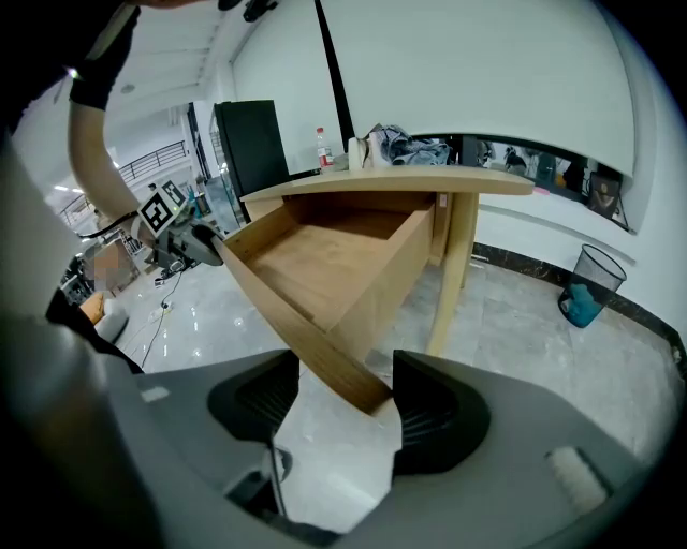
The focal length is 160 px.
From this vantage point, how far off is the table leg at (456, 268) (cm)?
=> It's 22.8 centimetres away.
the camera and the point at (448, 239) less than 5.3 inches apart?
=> No
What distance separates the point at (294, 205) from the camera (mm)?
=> 387 millimetres.
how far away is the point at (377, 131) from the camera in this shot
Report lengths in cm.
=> 61.0 centimetres, roughly.
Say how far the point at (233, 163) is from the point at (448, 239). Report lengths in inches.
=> My estimate is 44.0 inches.
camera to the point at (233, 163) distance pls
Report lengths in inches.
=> It's roughly 28.5 inches from the lens.
